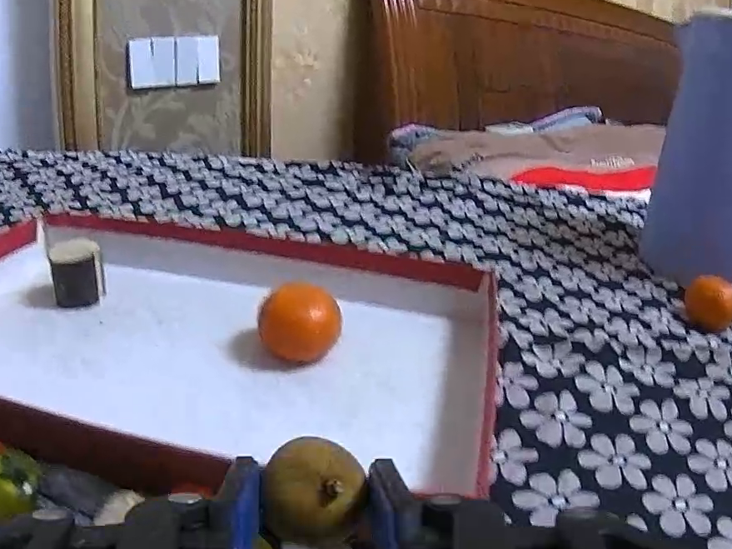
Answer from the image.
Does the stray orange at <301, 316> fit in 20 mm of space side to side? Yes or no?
No
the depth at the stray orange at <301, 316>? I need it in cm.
30.5
